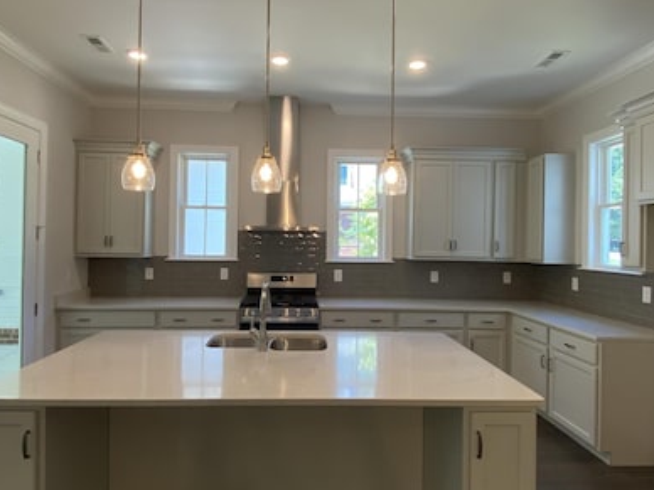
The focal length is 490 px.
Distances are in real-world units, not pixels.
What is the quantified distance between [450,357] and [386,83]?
8.77ft

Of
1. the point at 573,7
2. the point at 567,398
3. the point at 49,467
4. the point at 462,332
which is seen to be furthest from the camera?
the point at 462,332

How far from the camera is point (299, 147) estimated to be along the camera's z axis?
4.79 meters

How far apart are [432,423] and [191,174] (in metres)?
3.50

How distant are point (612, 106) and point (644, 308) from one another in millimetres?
1587

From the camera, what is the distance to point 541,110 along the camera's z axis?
503cm

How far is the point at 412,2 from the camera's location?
9.30ft

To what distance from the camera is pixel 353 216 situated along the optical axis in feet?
16.6

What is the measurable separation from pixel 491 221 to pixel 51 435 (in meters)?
4.00

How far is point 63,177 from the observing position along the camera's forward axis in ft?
14.0

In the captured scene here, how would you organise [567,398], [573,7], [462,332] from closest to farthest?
[573,7]
[567,398]
[462,332]

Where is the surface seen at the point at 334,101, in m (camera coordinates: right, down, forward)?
(0.07, -1.41, 4.84)

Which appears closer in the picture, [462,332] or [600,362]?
[600,362]

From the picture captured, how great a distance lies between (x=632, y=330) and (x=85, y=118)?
491 cm

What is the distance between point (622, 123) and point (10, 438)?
3831 millimetres

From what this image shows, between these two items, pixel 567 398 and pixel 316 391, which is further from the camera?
pixel 567 398

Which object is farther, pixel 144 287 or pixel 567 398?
pixel 144 287

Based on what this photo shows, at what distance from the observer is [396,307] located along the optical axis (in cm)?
446

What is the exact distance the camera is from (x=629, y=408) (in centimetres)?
325

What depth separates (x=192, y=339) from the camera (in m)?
2.75

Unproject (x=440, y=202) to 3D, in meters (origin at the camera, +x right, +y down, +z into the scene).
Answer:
(1.08, -0.41, 4.75)

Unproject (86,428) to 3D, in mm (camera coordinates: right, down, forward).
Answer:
(-1065, 812, 2182)

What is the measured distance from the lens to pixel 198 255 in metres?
4.88
